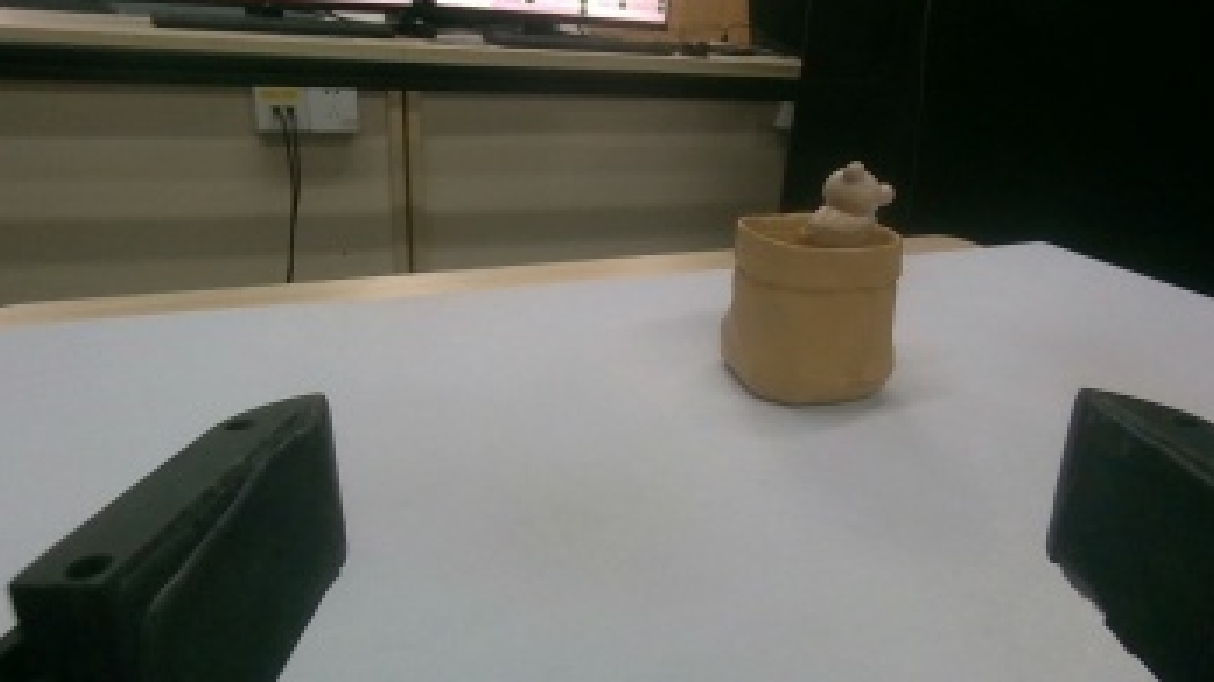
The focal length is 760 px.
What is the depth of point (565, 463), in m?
0.30
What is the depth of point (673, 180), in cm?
171.9
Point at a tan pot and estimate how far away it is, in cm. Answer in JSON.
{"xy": [806, 323], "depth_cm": 34.0}
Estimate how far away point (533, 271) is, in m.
0.57
